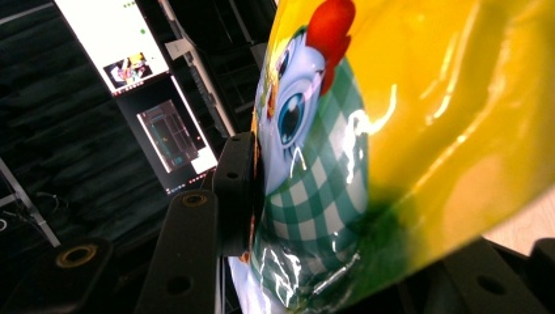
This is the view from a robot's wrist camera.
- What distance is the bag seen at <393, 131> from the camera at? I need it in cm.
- It's 5.1 cm away.
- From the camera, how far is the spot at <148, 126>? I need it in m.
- Close to 1.692 m.
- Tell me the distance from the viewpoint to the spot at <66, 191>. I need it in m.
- The spot at <66, 191> sits about 1.953 m away.
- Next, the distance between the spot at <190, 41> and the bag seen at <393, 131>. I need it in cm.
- Estimated: 125.1 cm.
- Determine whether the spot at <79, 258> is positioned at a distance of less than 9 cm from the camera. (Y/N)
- Y
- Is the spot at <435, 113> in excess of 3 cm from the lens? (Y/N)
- Y
